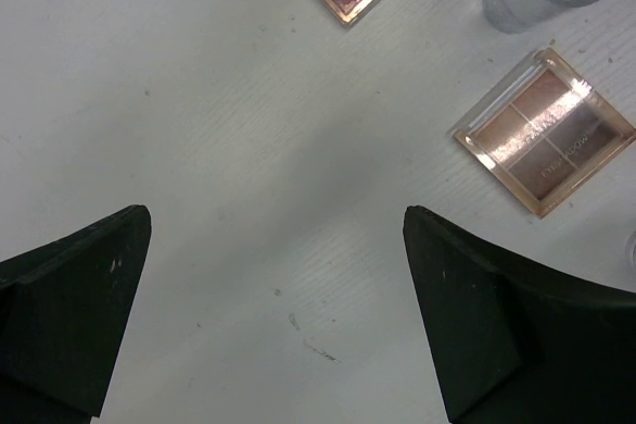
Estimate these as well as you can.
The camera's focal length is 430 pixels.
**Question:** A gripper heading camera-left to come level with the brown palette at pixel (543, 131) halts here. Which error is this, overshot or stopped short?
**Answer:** overshot

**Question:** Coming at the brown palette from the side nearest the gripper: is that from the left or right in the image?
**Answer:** left

